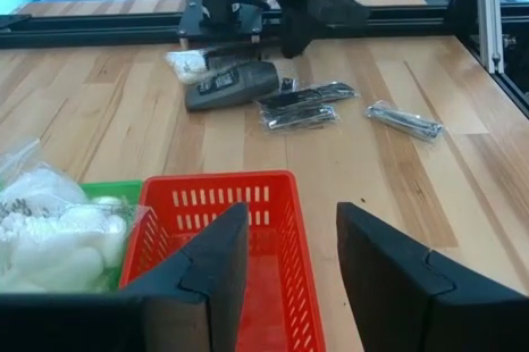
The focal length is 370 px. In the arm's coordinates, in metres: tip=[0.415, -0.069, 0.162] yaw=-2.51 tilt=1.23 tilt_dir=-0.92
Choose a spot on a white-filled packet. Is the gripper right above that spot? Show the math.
White-filled packet: pixel (36, 228)
Where the gripper would land: below the picture
Gap right in the picture ≈ -0.150 m
Gap up in the picture ≈ 0.065 m
Picture right, in the arm's axes = (cos(yaw), sin(yaw)) = (cos(-2.51), sin(-2.51)) = (-0.807, -0.590)
Picture up, in the arm's axes = (-sin(yaw), cos(yaw)) = (0.590, -0.807)
Move = gap right * picture right + gap up * picture up = -0.150 * (-0.807, -0.590) + 0.065 * (0.590, -0.807) = (0.159, 0.036) m
Target = tip + move = (0.415, -0.069) + (0.159, 0.036) = (0.574, -0.033) m
Length of the move = sqrt(0.159^2 + 0.036^2) = 0.163 m
Lined up (within 0.02 m)? 0.163 >= 0.02, so no
